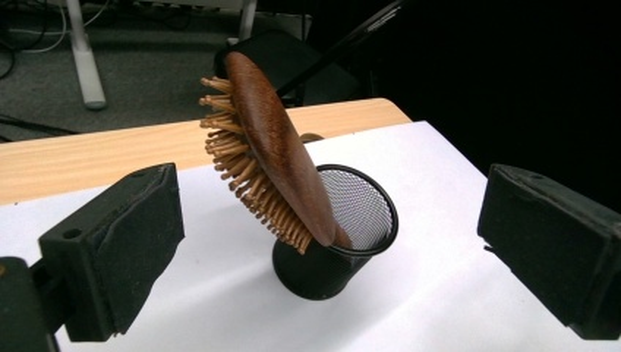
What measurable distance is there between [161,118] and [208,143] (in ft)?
4.243

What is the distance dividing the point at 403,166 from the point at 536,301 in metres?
0.239

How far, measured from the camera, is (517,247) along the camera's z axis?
81 millimetres

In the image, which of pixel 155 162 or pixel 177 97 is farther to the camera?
pixel 177 97

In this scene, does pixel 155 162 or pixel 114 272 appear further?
pixel 155 162

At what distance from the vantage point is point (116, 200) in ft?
0.232

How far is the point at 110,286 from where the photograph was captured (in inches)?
2.46

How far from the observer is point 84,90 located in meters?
1.201

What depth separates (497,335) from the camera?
0.339m

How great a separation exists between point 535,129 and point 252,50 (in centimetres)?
93.9

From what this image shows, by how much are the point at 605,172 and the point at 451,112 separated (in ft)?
1.653

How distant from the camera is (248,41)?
1.025 metres

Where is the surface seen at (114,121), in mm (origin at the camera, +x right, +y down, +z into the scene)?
(-744, -209, 1203)

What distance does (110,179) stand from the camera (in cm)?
33.5

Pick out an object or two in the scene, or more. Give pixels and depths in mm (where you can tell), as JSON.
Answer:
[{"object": "wooden brush", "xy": [274, 154], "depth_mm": 130}, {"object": "black mesh cup", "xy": [330, 250]}]

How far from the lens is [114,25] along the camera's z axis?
1.592 meters

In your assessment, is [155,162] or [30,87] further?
[30,87]

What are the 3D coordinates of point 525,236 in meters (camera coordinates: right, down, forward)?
(0.054, 0.015, 0.079)
